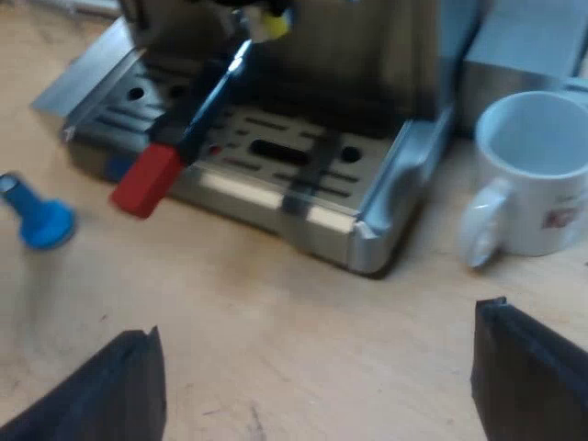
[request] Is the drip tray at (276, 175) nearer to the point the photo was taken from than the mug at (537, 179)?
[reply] No
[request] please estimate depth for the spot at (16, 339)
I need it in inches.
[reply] It's roughly 18.1 inches from the lens.
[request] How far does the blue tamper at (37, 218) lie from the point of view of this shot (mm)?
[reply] Somewhere near 490 millimeters.
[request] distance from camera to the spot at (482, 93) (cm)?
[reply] Estimated at 46.6 centimeters.
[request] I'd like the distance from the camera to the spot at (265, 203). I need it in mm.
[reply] Maybe 434 millimeters.
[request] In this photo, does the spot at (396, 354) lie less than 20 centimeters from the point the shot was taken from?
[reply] No
